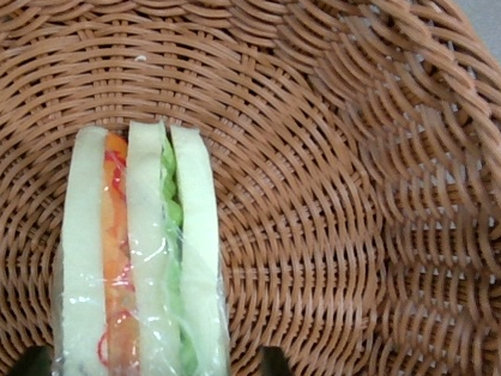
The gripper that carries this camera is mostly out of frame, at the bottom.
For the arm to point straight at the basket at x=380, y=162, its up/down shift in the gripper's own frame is 69 mm up.
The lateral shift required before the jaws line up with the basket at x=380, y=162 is 86 mm right.
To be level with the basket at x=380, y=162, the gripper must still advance 31 mm.
